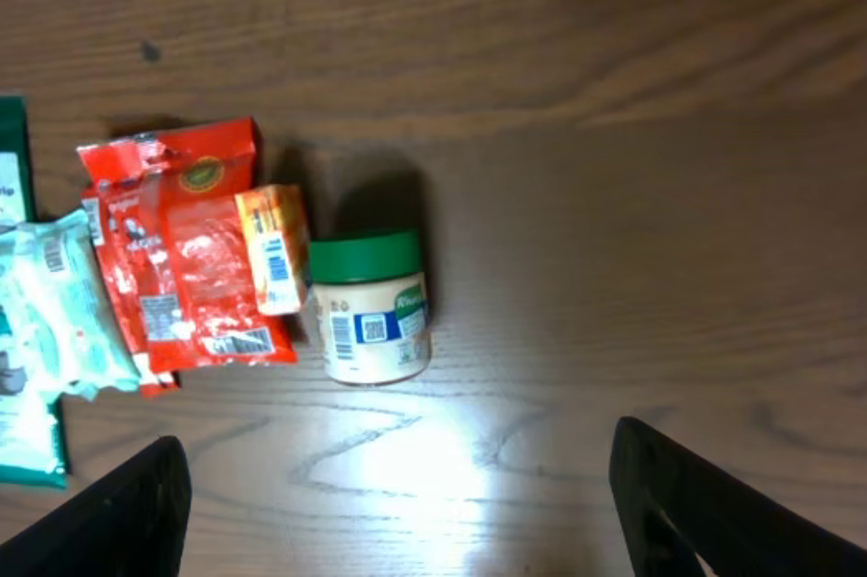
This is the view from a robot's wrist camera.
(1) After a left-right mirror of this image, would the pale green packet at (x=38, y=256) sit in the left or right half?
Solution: right
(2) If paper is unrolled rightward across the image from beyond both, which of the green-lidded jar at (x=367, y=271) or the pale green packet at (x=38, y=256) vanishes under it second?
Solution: the green-lidded jar
